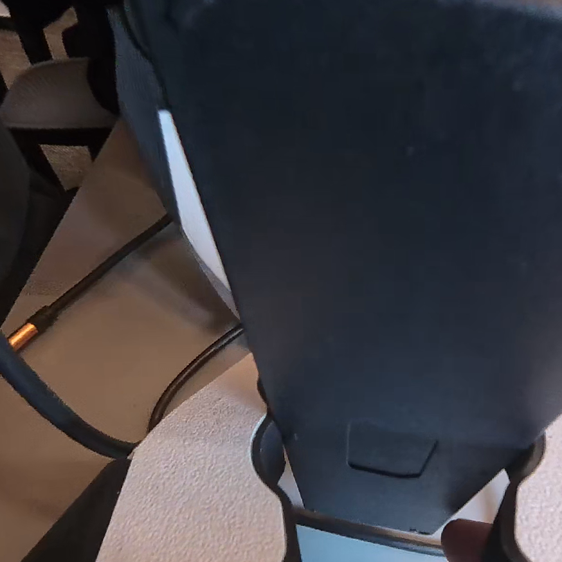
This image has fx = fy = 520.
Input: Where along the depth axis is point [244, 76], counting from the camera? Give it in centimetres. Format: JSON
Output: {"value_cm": 4.3}
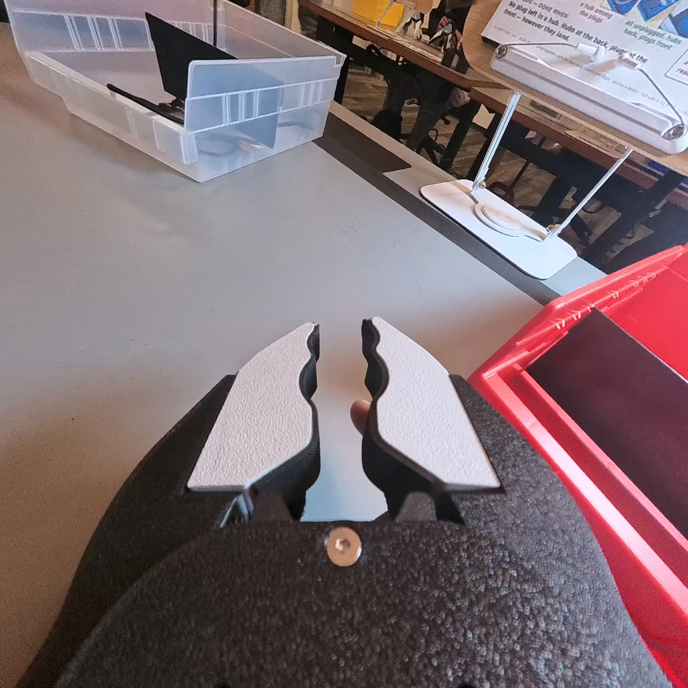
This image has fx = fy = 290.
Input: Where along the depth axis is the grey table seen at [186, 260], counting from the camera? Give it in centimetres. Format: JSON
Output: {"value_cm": 24.1}
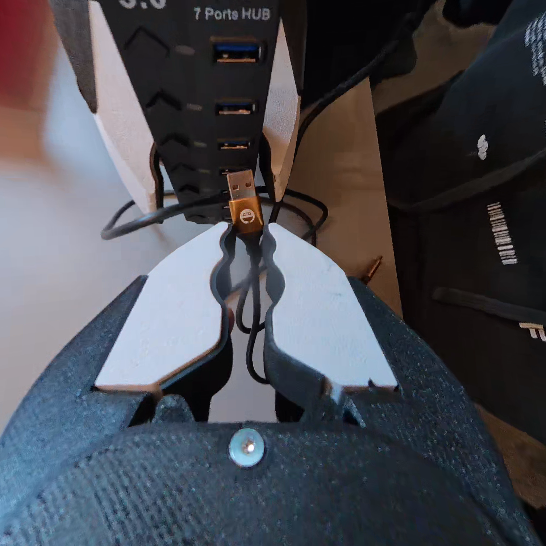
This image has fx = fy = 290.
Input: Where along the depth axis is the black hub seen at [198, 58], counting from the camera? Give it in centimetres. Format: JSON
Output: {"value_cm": 8.0}
